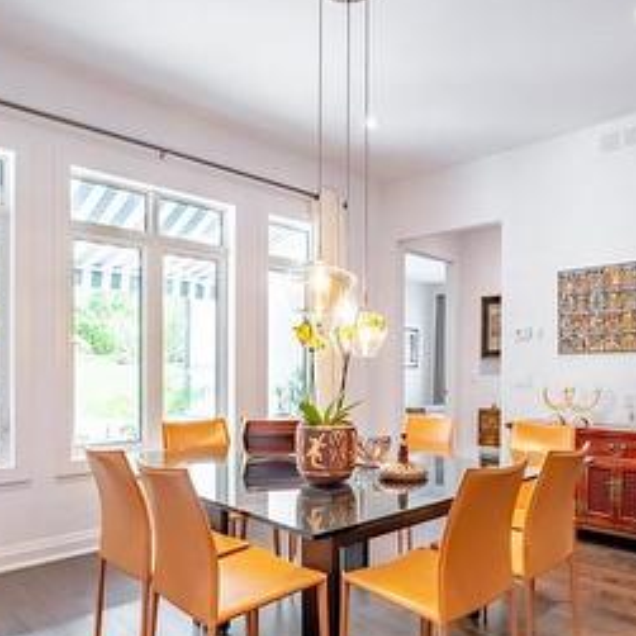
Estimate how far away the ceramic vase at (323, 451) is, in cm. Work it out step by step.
Endpoints: (328, 424), (328, 487)
Physical size ≈ 25.1 cm
Size in pixels = 487 − 424 = 63 px
Focal length ≈ 560 px
Distance = focal length × physical size ÷ size in pixels = 560 × 25.1 ÷ 63 = 223.1 cm
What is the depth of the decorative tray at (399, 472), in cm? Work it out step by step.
Endpoints: (377, 473), (427, 473)
Physical size ≈ 21.5 cm
Size in pixels = 427 − 377 = 50 px
Distance = focal length × physical size ÷ size in pixels = 560 × 21.5 ÷ 50 = 240.8 cm
